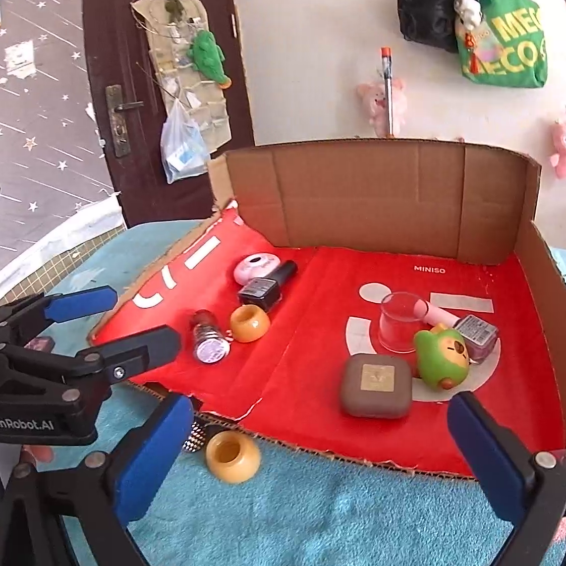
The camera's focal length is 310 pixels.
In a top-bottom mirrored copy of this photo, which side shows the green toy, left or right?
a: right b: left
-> a
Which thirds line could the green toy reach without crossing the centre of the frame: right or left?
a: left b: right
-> b
